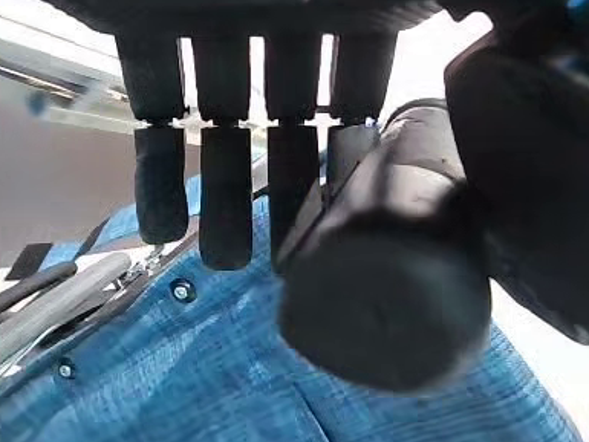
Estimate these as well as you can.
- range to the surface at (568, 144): 2.5 in
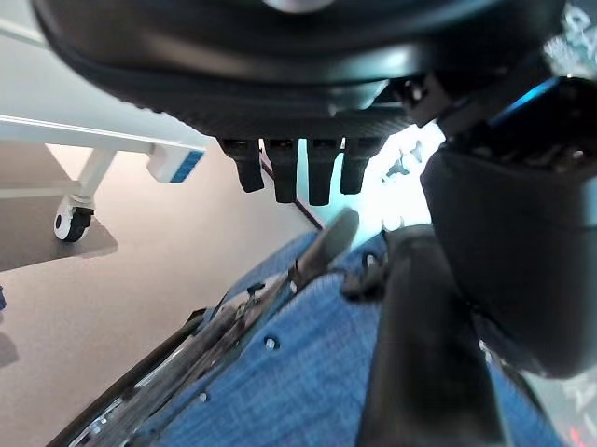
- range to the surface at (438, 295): 2.9 in
